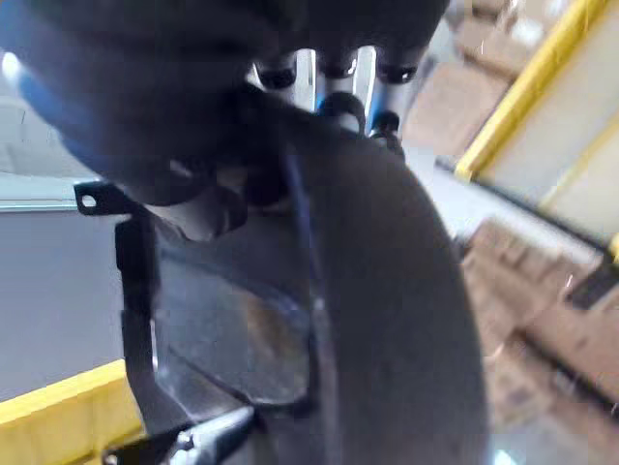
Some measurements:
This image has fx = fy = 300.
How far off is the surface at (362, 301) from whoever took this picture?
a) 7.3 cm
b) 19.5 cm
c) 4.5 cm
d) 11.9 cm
a)

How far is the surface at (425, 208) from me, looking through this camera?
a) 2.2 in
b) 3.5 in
b)

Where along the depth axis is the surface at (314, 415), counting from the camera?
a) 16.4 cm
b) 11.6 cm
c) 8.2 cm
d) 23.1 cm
b)

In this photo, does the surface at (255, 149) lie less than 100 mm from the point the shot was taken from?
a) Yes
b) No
a)

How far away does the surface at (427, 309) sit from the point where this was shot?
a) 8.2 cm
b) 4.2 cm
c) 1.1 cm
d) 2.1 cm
a)

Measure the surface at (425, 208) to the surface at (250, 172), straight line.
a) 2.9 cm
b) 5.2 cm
b)

